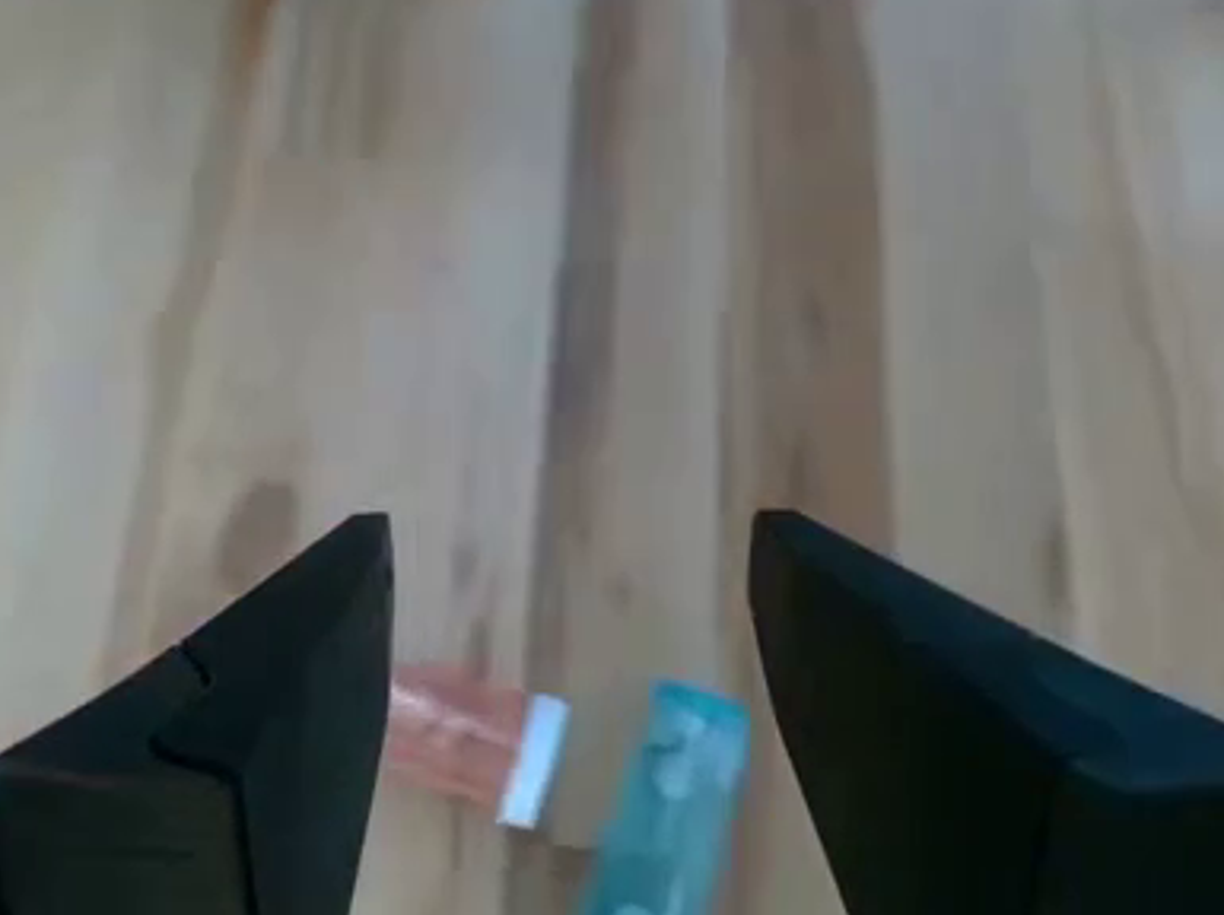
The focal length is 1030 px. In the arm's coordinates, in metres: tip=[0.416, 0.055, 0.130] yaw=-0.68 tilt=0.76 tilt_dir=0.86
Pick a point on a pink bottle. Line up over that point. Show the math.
Pink bottle: pixel (465, 745)
Where the gripper would land: (521, 689)
Gap right in the image ≈ -0.012 m
Gap up in the image ≈ -0.012 m
Image right, in the arm's axes = (cos(yaw), sin(yaw)) = (cos(-0.68), sin(-0.68)) = (0.778, -0.629)
Image up, in the arm's axes = (-sin(yaw), cos(yaw)) = (0.629, 0.778)
Move = gap right * image right + gap up * image up = -0.012 * (0.778, -0.629) + (-0.012) * (0.629, 0.778) = (-0.017, -0.002) m
Target = tip + move = (0.416, 0.055) + (-0.017, -0.002) = (0.399, 0.053) m
Length of the move = sqrt((-0.017)^2 + (-0.002)^2) = 0.017 m
Lined up before the move (within 0.02 m)? 0.017 < 0.02, so yes
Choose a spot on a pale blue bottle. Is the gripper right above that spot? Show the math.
Pale blue bottle: pixel (659, 805)
Where the gripper would land: (521, 689)
Gap right in the image ≈ 0.029 m
Gap up in the image ≈ -0.024 m
Image right, in the arm's axes = (cos(yaw), sin(yaw)) = (cos(-0.68), sin(-0.68)) = (0.778, -0.629)
Image up, in the arm's axes = (-sin(yaw), cos(yaw)) = (0.629, 0.778)
Move = gap right * image right + gap up * image up = 0.029 * (0.778, -0.629) + (-0.024) * (0.629, 0.778) = (0.007, -0.037) m
Target = tip + move = (0.416, 0.055) + (0.007, -0.037) = (0.423, 0.018) m
Length of the move = sqrt(0.007^2 + (-0.037)^2) = 0.038 m
Lined up (within 0.02 m)? 0.038 >= 0.02, so no
